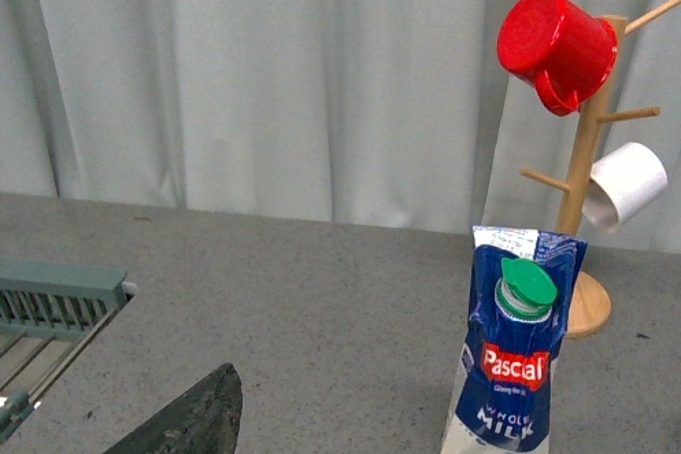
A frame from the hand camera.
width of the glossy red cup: 9.3 centimetres
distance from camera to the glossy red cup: 39.6 centimetres
